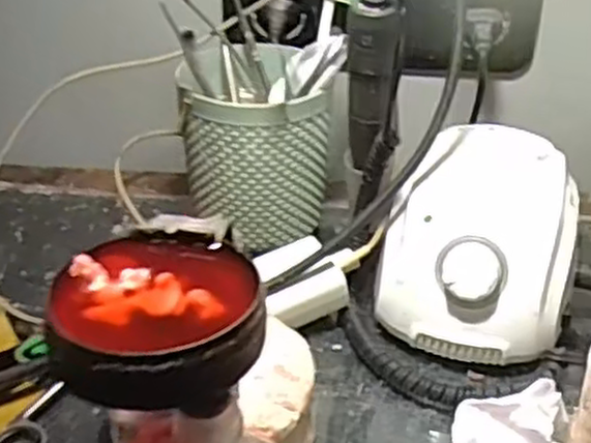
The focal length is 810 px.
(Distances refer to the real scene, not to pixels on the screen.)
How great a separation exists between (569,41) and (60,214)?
1.401 ft

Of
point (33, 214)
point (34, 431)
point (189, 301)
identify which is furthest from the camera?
point (33, 214)

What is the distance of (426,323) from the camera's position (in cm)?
43.7

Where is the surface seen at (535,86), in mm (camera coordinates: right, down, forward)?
(200, -113, 679)

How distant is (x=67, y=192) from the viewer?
59.4cm

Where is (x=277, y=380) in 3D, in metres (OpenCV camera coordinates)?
(-0.008, 0.074, 0.378)

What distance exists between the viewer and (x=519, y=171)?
1.536 ft

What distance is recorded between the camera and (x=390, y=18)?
41.4 cm

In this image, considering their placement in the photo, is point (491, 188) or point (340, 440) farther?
point (491, 188)

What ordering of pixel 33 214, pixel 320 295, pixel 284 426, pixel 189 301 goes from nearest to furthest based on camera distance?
pixel 189 301
pixel 284 426
pixel 320 295
pixel 33 214

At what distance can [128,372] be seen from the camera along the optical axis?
0.247 metres

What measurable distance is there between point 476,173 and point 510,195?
24 millimetres

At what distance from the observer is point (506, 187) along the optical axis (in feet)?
1.505

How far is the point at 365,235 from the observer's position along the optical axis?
48.7cm

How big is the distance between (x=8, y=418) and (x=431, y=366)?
220 mm

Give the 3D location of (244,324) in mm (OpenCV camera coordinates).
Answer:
(-16, 33, 262)

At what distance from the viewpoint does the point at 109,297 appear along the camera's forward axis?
279 mm

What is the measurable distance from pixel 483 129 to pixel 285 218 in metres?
0.136

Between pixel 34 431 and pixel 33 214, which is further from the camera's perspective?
pixel 33 214

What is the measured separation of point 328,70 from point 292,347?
173 millimetres

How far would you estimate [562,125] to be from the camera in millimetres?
682

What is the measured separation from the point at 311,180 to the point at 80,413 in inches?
7.94

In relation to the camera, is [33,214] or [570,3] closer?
[33,214]
